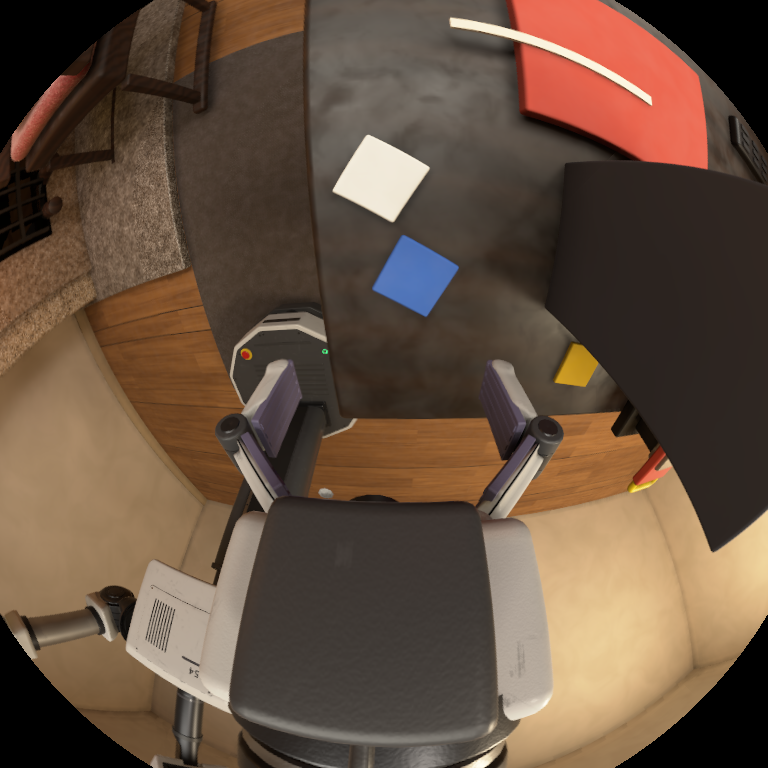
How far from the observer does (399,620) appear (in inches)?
0.87

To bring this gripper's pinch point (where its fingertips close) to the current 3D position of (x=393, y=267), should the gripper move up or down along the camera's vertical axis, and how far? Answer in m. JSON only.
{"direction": "up", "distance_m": 0.083}

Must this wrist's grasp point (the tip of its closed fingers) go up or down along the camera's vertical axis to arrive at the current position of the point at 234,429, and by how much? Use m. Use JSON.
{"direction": "down", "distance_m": 0.021}

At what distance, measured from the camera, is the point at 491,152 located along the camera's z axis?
130 mm

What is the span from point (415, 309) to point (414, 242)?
0.054m

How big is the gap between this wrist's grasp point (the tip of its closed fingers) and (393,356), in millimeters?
109

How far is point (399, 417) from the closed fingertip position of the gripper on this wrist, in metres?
0.160

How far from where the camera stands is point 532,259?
178 millimetres

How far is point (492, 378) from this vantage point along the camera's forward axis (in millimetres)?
118

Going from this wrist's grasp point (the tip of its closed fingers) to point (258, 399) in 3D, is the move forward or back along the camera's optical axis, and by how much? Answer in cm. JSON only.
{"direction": "back", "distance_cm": 3.1}

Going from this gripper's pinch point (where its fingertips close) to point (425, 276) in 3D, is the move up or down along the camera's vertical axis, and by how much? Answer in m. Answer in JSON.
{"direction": "up", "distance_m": 0.078}

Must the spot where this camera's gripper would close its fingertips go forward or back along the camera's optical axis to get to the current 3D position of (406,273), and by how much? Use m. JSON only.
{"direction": "forward", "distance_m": 0.054}

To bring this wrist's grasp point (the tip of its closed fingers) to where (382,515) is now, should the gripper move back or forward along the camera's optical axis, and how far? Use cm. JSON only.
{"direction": "back", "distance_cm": 10.3}

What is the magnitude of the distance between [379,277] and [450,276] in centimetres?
5.4

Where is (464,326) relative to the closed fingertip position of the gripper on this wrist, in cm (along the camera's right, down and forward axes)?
(6.6, -4.6, 8.4)

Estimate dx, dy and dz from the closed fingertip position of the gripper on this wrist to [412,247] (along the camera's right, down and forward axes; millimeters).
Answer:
(18, -95, 41)

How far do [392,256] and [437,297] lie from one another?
0.048 metres

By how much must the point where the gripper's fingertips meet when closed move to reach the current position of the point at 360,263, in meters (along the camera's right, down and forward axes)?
(-0.021, -0.089, 0.055)

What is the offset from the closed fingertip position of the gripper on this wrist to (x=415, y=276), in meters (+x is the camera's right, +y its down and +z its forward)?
(0.021, -0.078, 0.055)

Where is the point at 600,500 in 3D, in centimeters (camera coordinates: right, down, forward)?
(248.8, 133.9, 219.3)
